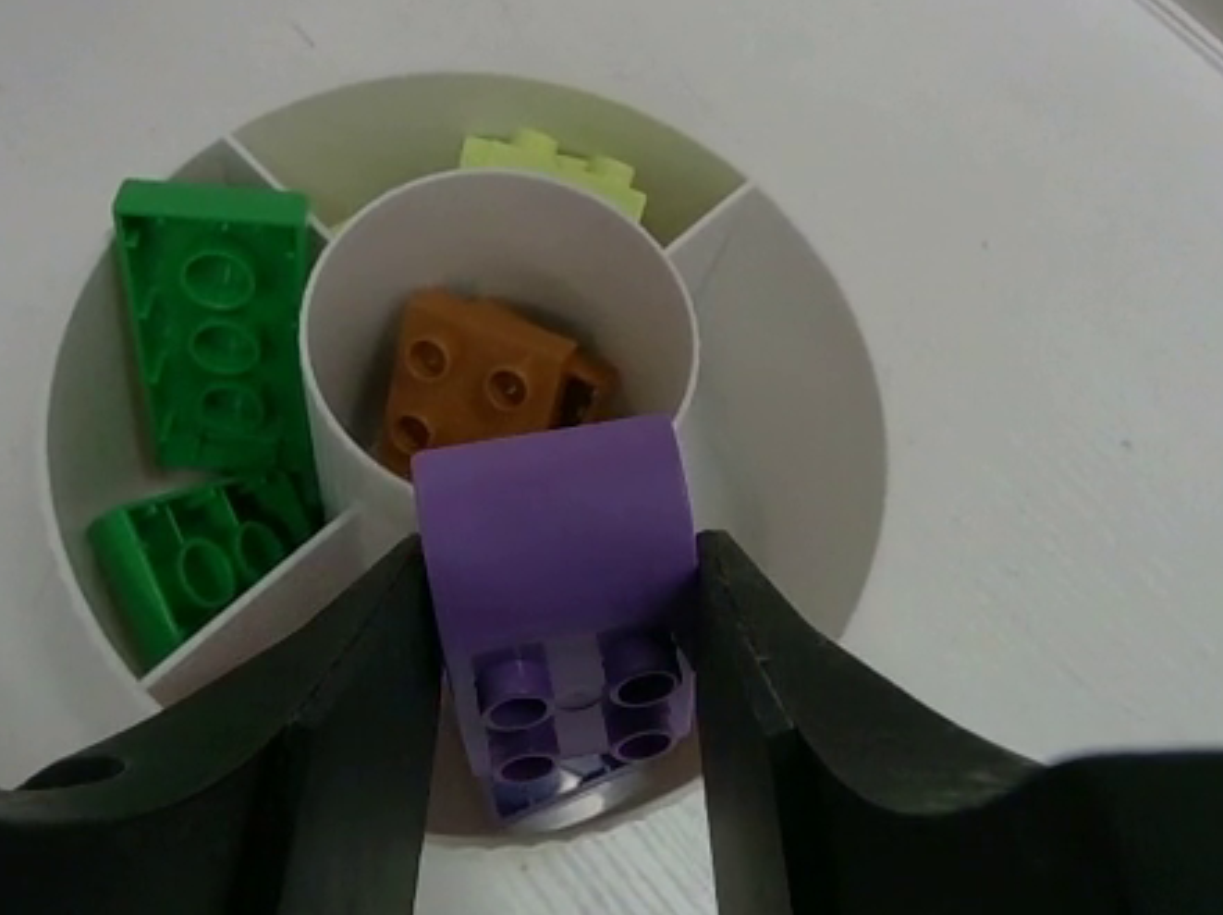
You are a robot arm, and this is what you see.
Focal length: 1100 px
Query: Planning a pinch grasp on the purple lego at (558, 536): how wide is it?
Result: I'd say 2.9 centimeters.
